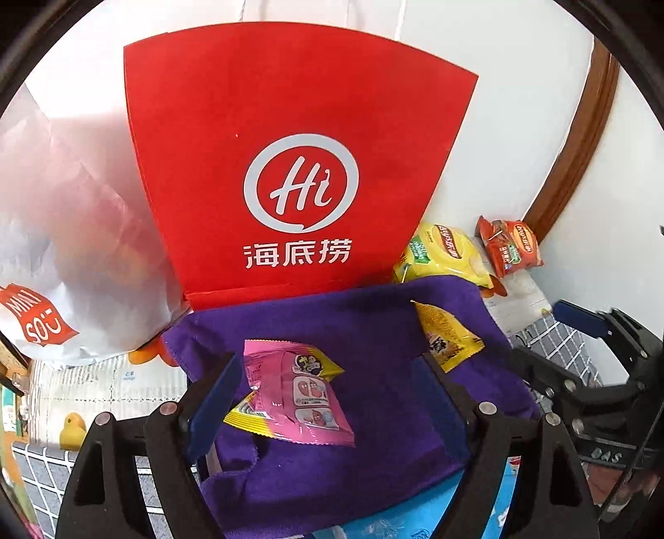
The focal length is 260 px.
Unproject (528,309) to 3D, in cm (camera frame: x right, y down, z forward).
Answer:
(35.4, 3.8, 34.5)

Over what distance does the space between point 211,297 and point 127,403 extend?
14.8cm

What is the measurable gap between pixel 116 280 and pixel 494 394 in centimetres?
39.3

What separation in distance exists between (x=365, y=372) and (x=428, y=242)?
20.0cm

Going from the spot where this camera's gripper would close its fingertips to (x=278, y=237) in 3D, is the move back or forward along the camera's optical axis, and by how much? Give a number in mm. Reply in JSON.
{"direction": "forward", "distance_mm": 70}

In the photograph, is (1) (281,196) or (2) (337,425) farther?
(1) (281,196)

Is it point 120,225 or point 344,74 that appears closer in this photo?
point 344,74

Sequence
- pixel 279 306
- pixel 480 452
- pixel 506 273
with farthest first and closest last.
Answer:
1. pixel 506 273
2. pixel 279 306
3. pixel 480 452

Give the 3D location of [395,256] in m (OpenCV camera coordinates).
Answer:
(0.070, -0.032, 0.255)

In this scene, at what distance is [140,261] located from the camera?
0.187 m

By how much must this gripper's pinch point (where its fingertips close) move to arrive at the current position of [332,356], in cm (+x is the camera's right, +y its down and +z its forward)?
(0.5, 3.4, 11.9)

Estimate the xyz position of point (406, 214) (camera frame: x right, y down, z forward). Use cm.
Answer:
(7.0, -6.5, 21.2)

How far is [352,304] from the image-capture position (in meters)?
0.273

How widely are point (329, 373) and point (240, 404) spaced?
7.8cm

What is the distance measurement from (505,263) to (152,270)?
0.530 meters

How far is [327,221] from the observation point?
0.200 metres

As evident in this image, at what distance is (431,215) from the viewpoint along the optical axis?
1.267ft

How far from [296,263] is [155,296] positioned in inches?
5.80

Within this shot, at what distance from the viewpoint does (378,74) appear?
0.359ft

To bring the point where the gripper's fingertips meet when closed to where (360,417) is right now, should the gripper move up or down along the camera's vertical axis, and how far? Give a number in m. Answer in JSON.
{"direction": "down", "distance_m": 0.084}

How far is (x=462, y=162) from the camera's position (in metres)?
0.315

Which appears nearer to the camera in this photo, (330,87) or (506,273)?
(330,87)

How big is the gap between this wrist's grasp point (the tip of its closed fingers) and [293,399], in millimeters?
52

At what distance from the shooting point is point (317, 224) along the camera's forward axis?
0.657 feet

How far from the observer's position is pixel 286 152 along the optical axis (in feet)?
0.476

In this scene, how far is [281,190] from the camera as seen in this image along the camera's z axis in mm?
167

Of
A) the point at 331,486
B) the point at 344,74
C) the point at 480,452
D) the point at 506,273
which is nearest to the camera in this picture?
the point at 480,452
